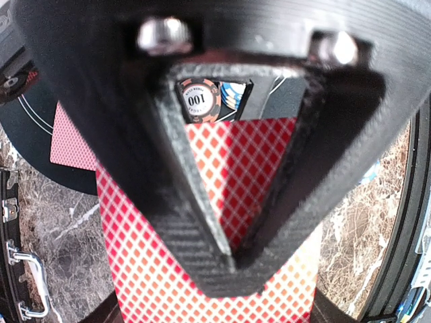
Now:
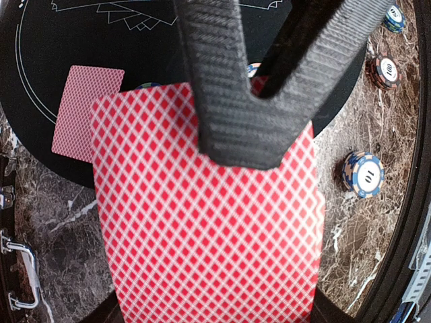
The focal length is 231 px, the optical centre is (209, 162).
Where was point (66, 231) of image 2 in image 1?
[70, 238]
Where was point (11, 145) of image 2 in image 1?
[12, 158]
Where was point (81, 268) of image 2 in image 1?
[87, 273]
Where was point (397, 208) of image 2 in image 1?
[397, 192]
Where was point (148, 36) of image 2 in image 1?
hidden
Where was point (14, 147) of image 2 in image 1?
[15, 161]
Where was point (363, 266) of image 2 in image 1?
[367, 254]
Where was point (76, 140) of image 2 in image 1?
[72, 148]
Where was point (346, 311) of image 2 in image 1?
[354, 300]
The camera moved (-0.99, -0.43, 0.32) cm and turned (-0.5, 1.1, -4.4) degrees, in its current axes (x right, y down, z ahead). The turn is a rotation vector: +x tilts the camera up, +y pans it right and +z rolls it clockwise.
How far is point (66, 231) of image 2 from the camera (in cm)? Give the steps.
Match in image 1: (70, 238)
Lens distortion: too large to triangulate
Depth by eye ≈ 20.7 cm
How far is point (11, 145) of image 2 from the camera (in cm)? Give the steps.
Match in image 1: (12, 158)
Lens distortion: too large to triangulate
Depth by eye ≈ 20.4 cm
